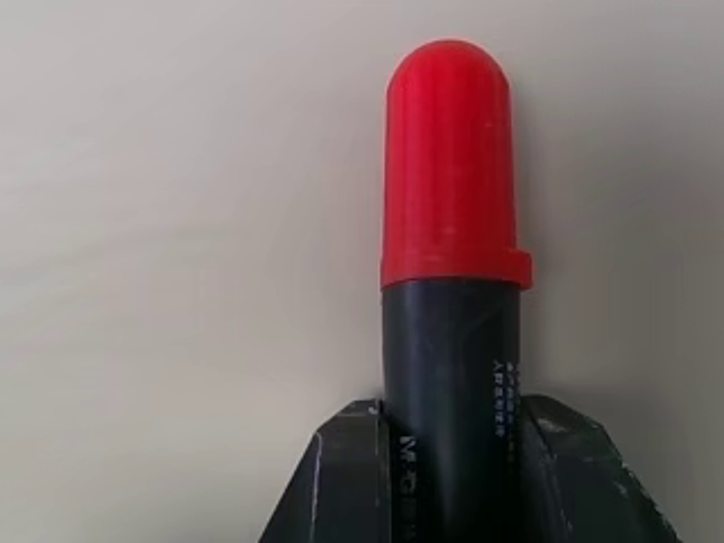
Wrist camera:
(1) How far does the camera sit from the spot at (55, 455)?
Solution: roughly 12.1cm
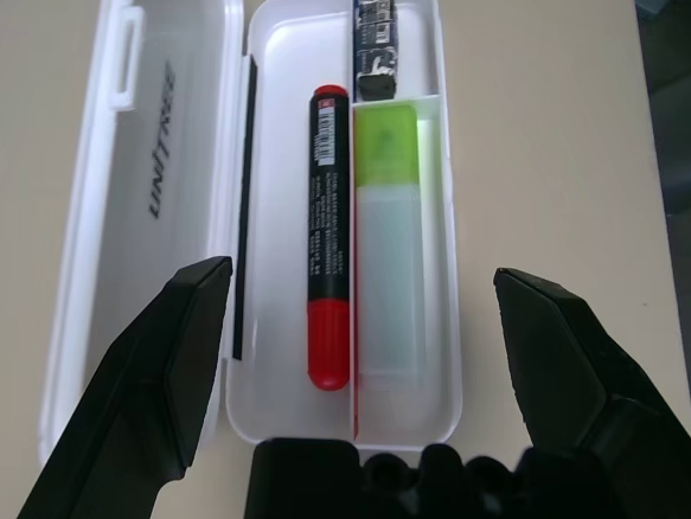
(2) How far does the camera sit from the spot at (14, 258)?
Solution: roughly 22.9cm
